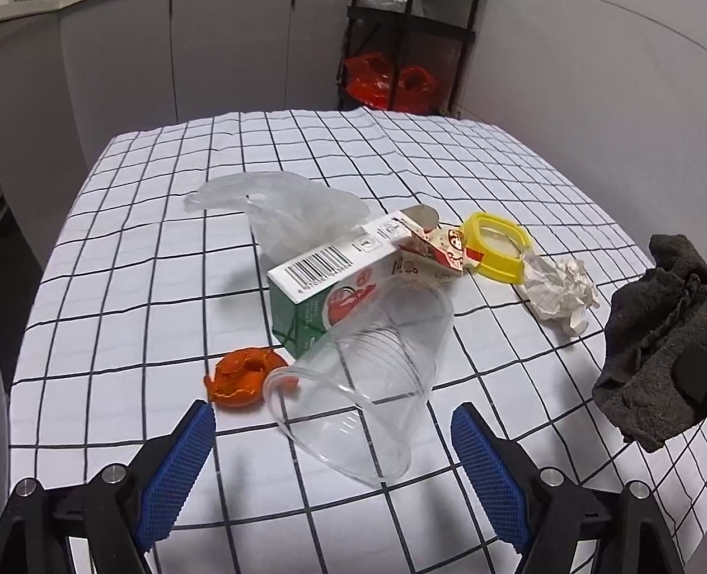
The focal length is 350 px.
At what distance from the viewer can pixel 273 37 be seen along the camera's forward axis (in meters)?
0.798

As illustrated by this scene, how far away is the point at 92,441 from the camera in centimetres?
13.0

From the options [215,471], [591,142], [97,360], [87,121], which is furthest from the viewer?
[87,121]

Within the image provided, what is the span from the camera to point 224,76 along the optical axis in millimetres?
839

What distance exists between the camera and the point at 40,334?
6.47 inches

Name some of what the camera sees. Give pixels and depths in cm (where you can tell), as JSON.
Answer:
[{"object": "red-and-white wrapper", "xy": [434, 252], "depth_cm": 16.7}, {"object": "crumpled paper", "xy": [563, 295], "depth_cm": 21.3}, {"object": "white wall", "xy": [641, 78]}, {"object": "orange ring-shaped scrap", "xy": [242, 379]}, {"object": "clear plastic cup", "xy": [366, 381]}, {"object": "green carton", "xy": [333, 285], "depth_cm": 16.5}]

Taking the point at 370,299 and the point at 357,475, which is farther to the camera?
the point at 370,299

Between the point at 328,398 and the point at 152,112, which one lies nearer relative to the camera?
the point at 328,398

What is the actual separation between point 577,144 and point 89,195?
749mm

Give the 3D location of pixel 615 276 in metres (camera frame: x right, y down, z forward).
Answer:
(0.292, -0.018, 0.301)

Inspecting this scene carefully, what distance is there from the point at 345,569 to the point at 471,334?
0.524 feet

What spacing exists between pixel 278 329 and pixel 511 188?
346 mm

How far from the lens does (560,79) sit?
1.582 ft

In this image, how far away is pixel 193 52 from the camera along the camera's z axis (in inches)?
29.31

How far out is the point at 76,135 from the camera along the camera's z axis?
73.8 cm

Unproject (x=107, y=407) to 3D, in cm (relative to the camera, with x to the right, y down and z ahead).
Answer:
(-13.6, 6.4, 14.6)

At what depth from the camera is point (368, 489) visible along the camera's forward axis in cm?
14.3

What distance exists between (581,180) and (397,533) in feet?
2.095
